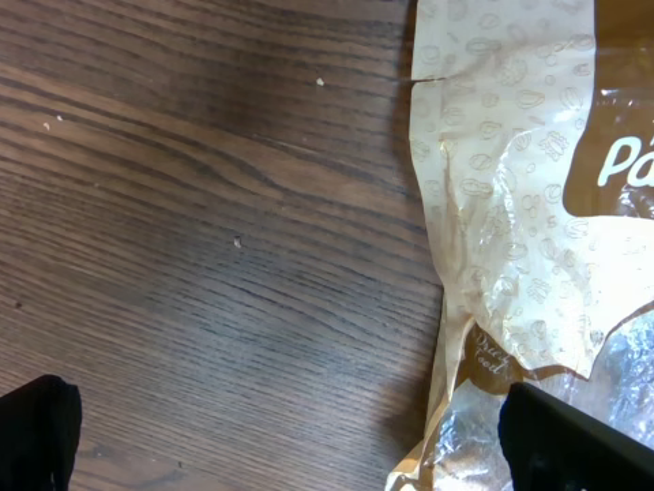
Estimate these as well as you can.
How far is the fingertip position from the packet, in meters? Format: JSON
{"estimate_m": 0.103}

